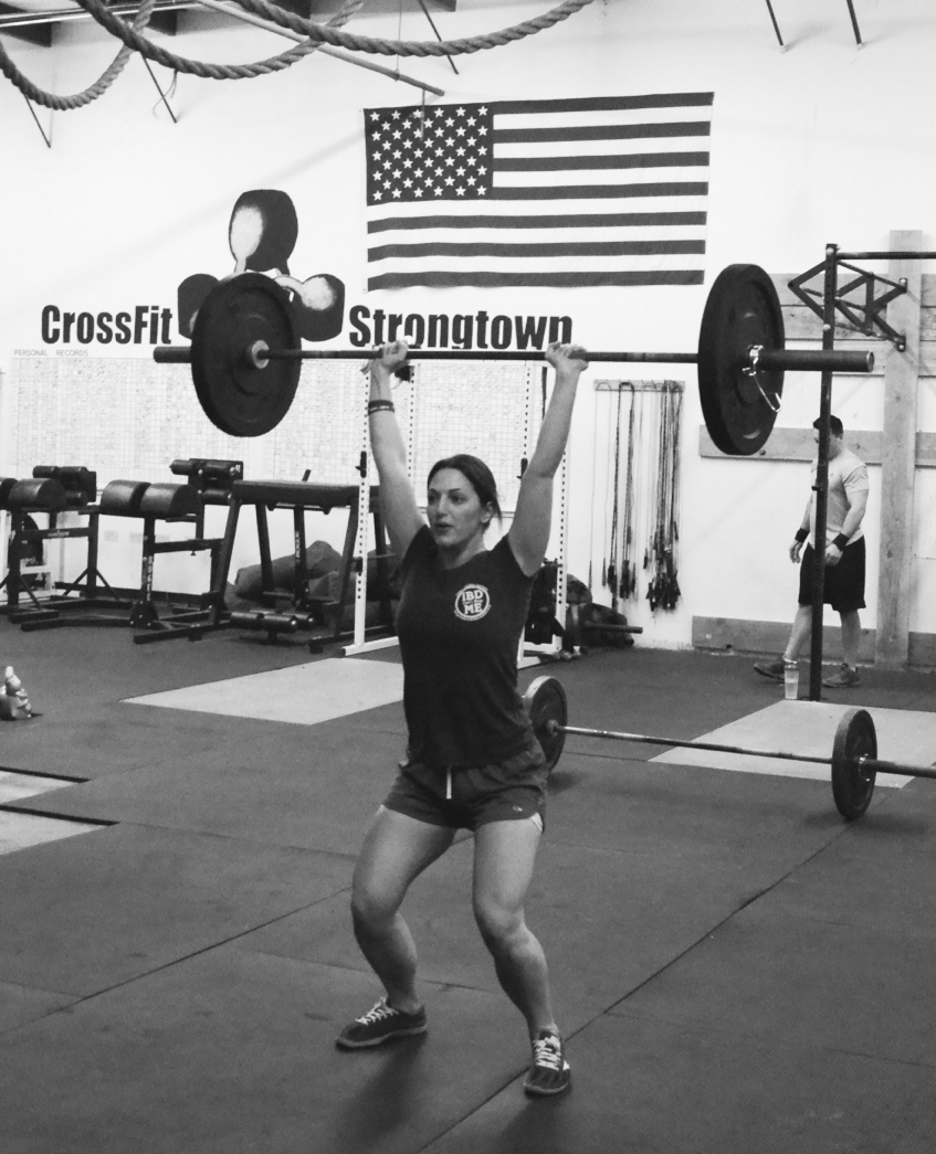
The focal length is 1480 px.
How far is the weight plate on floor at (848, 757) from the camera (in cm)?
472.7
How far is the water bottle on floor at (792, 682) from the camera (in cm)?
699.2
